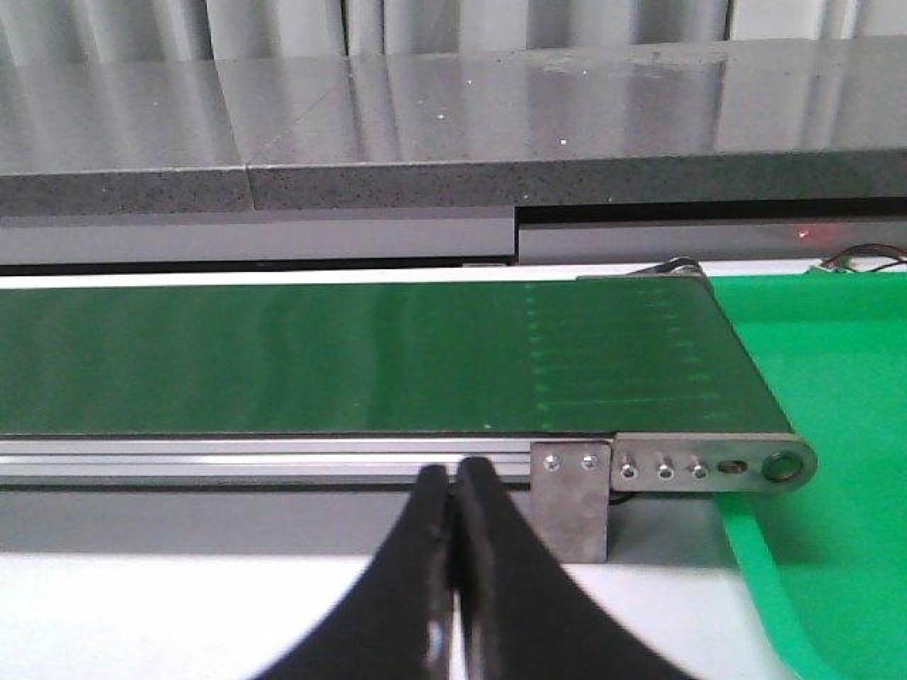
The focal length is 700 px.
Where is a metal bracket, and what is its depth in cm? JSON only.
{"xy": [569, 471], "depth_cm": 29.7}
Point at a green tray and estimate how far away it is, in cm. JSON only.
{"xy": [819, 548], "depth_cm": 31.9}
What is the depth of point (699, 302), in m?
0.386
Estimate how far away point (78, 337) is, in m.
0.387
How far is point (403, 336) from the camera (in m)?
0.372
